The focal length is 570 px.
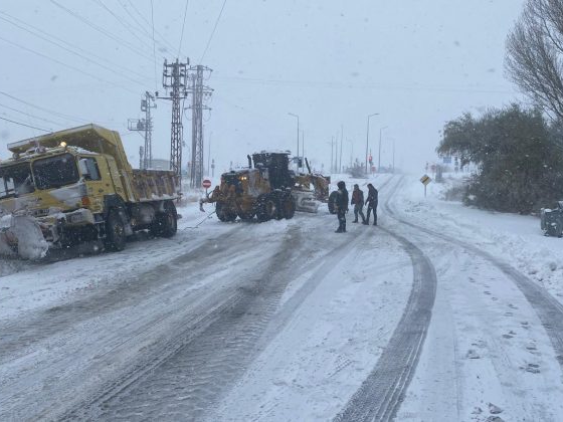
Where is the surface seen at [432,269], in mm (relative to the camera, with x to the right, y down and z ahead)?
(2908, 1131, 10904)

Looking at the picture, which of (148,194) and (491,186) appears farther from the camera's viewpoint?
(491,186)

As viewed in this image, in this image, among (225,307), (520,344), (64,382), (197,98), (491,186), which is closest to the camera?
(64,382)

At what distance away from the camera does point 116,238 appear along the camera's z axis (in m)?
13.5

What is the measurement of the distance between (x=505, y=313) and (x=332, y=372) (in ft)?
10.7

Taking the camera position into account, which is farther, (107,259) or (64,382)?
(107,259)

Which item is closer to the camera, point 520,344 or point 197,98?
point 520,344

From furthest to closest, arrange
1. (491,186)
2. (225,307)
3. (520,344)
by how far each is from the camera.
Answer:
(491,186), (225,307), (520,344)

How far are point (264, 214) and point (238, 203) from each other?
1.12 meters

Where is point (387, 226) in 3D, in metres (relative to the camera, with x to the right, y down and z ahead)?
(3.92, 0.58, 20.95)

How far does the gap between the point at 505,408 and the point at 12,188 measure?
11974mm

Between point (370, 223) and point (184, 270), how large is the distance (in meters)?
12.6

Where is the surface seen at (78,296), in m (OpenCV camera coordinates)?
(-3.00, 1.27, 8.37)

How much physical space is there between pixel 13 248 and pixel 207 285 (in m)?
5.06

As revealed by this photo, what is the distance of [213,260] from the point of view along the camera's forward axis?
39.7 ft

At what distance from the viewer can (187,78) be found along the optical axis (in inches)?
1652

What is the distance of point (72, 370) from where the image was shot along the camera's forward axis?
517 cm

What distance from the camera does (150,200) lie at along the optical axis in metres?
16.2

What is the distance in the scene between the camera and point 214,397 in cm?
450

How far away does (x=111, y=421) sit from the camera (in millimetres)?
4058

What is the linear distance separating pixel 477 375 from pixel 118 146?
12.2 metres

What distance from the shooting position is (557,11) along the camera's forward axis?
23348 mm

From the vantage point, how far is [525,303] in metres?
7.92
